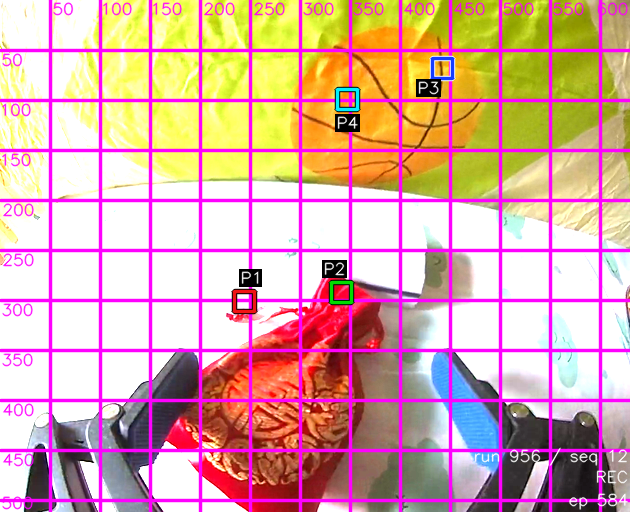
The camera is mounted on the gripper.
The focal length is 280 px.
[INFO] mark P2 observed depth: 0.145 m.
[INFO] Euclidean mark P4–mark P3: 0.073 m.
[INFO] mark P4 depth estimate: 0.176 m.
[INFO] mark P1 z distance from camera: 0.168 m.
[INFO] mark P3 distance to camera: 0.148 m.
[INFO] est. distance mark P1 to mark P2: 0.062 m.
